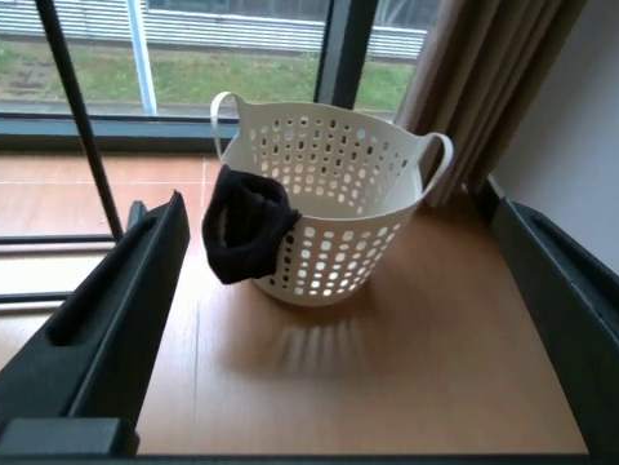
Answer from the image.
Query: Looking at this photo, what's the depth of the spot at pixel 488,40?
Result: 0.993 m
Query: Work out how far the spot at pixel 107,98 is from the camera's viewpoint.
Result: 1.187 m
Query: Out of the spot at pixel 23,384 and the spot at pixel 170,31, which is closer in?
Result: The spot at pixel 23,384
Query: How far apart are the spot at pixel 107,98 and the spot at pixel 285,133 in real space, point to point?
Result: 0.565 m
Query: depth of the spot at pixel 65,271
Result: 0.944 m
